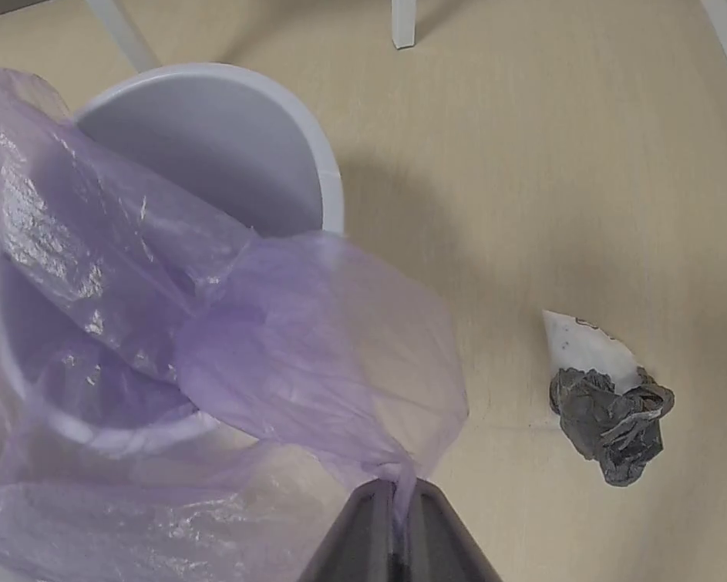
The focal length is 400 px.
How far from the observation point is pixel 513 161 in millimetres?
452

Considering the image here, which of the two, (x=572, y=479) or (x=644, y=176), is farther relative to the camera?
(x=644, y=176)

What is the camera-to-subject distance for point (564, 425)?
0.296 meters

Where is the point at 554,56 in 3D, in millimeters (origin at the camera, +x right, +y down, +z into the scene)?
(276, -342, 489)

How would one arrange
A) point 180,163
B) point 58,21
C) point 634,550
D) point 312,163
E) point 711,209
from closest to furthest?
point 312,163 → point 180,163 → point 634,550 → point 711,209 → point 58,21

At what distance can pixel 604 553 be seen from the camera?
13.42 inches

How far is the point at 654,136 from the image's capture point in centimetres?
44.8

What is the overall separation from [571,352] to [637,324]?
0.126m

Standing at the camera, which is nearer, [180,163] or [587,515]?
[180,163]

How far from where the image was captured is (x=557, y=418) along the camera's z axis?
0.381 metres

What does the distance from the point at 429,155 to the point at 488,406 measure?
295 mm

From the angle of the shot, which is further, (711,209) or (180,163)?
(711,209)

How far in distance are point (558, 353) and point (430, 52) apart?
1.415 feet

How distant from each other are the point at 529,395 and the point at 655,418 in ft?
0.532

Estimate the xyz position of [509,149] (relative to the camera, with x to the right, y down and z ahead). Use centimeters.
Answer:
(17.9, -17.5, 45.6)

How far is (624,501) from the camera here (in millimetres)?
353

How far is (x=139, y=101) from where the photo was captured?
0.769 ft

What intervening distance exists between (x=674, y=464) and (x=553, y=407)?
6.94 inches

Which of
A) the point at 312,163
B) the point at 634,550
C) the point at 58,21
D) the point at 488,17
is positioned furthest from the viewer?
the point at 58,21

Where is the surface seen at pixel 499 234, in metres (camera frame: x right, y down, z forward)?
(0.153, -0.063, 0.431)

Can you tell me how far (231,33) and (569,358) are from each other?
2.114 ft

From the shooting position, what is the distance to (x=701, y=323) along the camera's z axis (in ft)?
1.268

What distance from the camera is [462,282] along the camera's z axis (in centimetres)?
42.1
